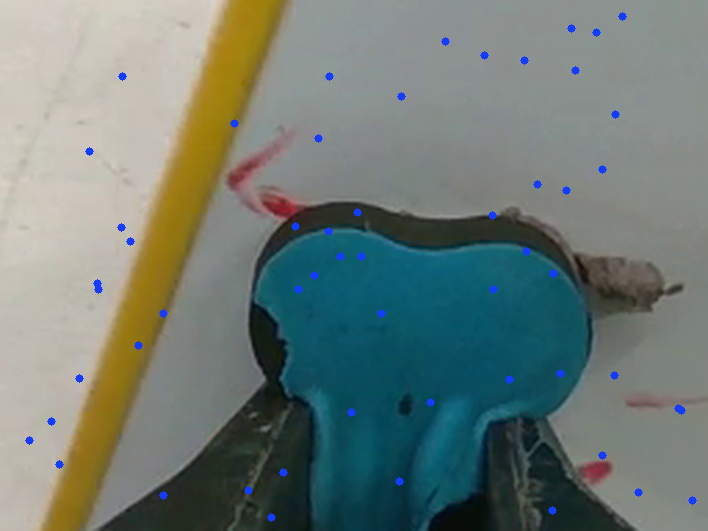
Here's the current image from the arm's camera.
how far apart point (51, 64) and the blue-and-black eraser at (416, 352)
6.5 inches
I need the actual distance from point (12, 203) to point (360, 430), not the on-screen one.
5.6 inches
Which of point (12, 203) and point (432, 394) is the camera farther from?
point (12, 203)
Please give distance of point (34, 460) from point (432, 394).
4.7 inches
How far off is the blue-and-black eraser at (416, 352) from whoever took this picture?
5.0 inches
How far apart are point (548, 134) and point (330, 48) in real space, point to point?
1.0 inches
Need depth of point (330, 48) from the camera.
5.0 inches
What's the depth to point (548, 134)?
5.2 inches
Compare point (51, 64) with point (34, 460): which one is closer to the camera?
point (34, 460)
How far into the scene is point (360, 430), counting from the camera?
5.1 inches
